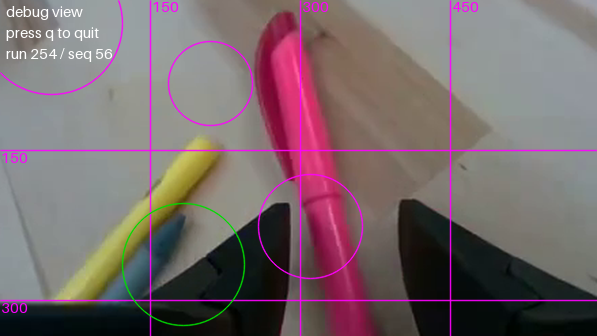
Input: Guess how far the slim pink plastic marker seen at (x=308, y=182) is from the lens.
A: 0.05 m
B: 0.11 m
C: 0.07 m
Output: B
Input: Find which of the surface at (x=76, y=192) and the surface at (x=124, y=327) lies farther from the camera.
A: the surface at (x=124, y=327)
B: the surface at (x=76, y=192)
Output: B
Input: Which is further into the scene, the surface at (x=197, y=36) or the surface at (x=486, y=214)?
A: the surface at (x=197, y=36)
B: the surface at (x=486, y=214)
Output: A
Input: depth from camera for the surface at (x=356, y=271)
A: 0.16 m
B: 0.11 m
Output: B
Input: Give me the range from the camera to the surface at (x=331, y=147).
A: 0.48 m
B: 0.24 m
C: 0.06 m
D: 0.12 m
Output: D
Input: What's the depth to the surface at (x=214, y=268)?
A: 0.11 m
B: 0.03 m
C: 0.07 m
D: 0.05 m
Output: C
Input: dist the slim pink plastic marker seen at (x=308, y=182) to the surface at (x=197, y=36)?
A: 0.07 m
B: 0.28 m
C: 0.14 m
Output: A
